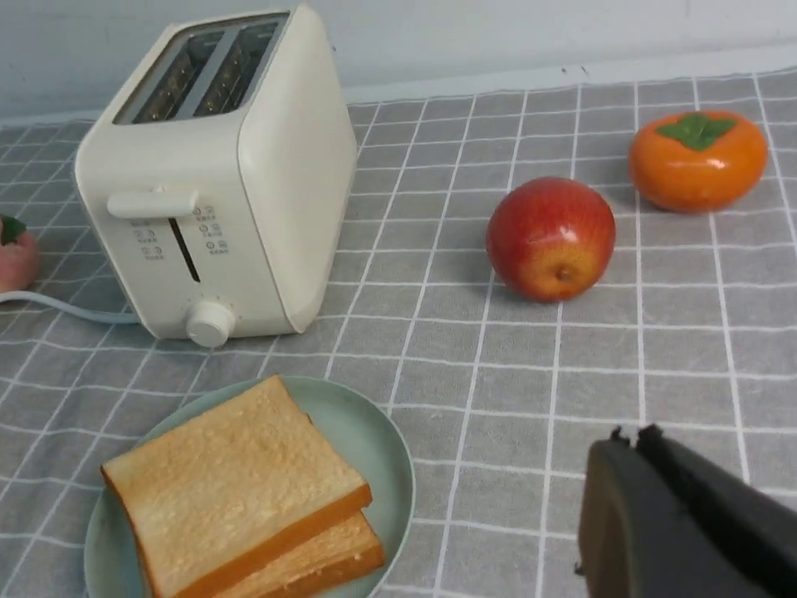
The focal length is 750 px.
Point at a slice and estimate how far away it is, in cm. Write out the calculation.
Pixel: (235, 487)
Opposite edges: (136, 541), (328, 442)
Size in pixels = sqrt((328 - 136)**2 + (541 - 442)**2) = 216 px
Real size ~ 11.1 cm
Depth = focal length * real size / size in pixels = 750 * 11.1 / 216 = 38.5 cm
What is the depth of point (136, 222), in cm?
46.2
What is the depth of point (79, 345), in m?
0.59
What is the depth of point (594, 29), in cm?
70.4
